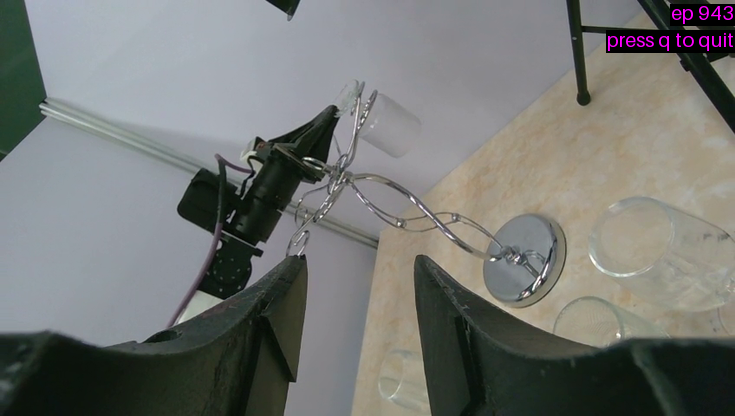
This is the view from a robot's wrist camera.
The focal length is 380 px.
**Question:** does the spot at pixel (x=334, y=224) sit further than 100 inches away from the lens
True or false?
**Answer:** false

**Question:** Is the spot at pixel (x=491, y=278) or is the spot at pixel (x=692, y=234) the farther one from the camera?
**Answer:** the spot at pixel (x=491, y=278)

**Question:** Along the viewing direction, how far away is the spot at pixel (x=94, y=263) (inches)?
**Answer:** about 32.3 inches

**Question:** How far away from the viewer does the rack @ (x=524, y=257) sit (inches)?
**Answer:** about 21.6 inches

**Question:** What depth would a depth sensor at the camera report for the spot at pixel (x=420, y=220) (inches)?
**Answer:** about 37.6 inches

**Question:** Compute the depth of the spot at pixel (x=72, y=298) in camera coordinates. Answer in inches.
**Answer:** about 30.5 inches

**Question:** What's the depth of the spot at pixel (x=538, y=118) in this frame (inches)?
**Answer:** about 27.0 inches

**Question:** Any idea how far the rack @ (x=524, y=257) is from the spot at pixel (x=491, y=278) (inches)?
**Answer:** about 2.9 inches

